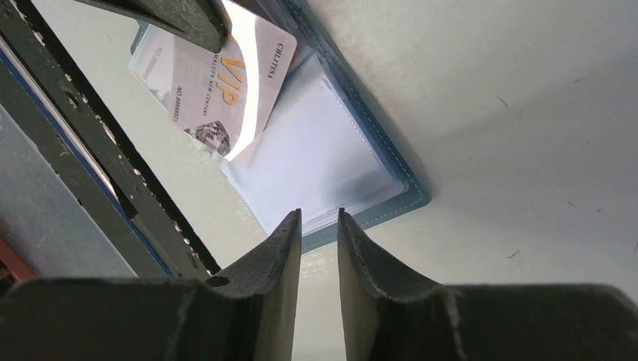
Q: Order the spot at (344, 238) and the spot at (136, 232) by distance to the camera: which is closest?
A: spot at (344, 238)
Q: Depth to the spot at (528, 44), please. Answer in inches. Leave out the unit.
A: 4.2
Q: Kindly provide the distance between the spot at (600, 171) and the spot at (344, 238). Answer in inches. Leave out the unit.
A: 3.8
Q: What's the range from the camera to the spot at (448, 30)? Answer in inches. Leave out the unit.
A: 4.6
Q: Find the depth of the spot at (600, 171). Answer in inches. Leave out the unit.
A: 4.6
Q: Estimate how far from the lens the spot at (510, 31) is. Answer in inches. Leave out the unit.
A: 4.3
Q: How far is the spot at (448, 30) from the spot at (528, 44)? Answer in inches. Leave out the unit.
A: 1.0
